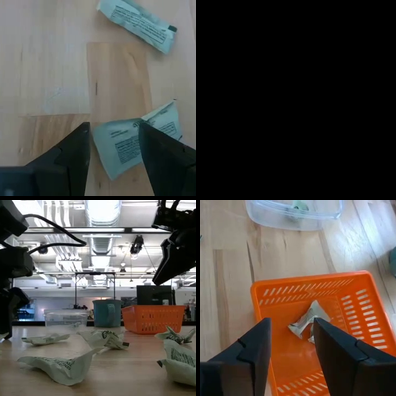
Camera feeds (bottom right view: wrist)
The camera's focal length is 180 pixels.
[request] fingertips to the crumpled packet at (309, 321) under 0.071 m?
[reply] No
